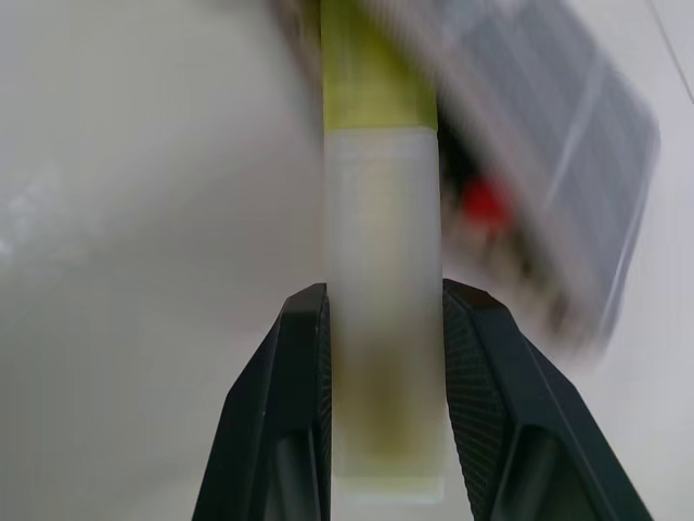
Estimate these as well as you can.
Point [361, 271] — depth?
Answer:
Around 8.7 cm
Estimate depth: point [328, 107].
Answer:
Around 9.3 cm
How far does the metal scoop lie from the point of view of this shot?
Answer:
Can't see any metal scoop
